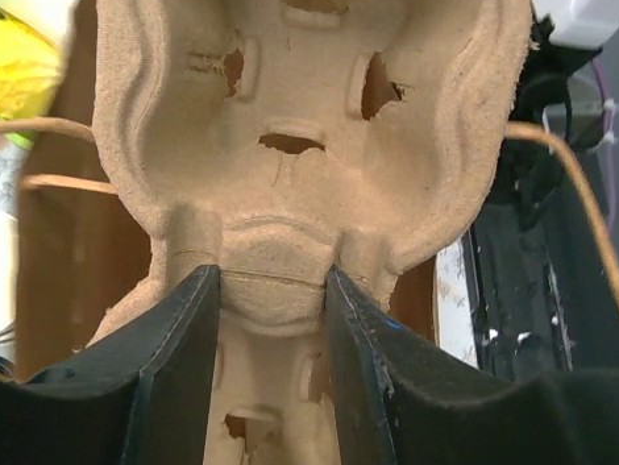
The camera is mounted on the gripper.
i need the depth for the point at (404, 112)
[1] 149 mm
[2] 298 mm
1
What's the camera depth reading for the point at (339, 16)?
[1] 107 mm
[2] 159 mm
2
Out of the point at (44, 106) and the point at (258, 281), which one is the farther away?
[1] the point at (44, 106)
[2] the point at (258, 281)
1
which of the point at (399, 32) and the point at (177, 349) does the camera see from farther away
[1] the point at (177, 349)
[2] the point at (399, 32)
2
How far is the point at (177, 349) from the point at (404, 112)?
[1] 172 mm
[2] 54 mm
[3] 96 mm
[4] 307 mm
3
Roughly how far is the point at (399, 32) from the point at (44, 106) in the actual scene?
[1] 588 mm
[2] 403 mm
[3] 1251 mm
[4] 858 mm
2
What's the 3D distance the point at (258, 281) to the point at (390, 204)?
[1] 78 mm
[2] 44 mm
2
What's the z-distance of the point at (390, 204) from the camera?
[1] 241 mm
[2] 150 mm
2
